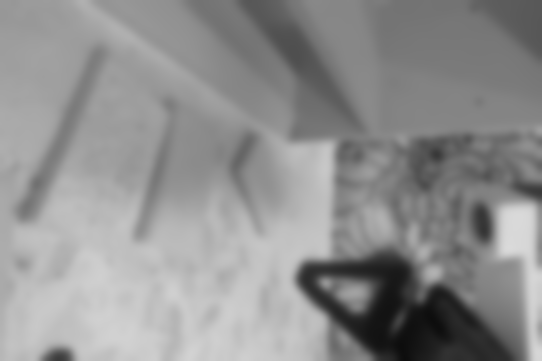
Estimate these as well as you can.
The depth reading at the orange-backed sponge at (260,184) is 467 millimetres.
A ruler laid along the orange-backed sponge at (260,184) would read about 123 millimetres.
